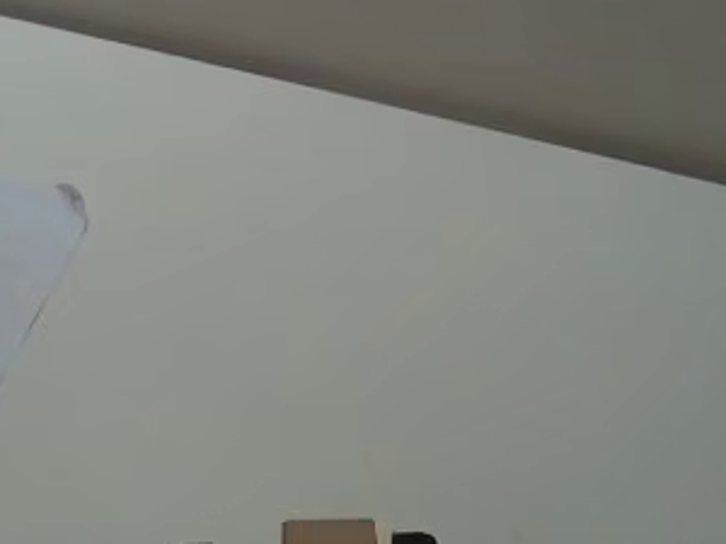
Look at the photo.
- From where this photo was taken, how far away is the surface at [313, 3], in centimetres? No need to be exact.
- Around 34 centimetres.
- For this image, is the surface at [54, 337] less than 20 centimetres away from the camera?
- No
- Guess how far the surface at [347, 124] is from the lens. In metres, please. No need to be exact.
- Around 0.33 metres.
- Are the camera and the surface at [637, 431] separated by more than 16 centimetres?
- Yes
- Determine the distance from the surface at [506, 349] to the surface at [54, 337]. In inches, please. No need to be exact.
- My estimate is 5 inches.
